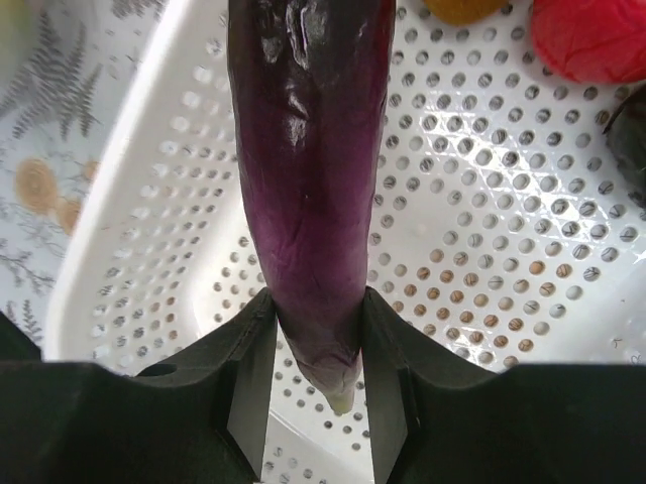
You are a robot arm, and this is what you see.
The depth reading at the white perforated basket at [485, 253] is 203 millimetres.
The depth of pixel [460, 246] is 205 millimetres.
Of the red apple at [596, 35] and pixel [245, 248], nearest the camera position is the red apple at [596, 35].
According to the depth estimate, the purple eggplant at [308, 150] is 90 millimetres from the camera.
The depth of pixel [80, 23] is 254 millimetres.
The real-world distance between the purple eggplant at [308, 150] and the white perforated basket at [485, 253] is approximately 144 millimetres.
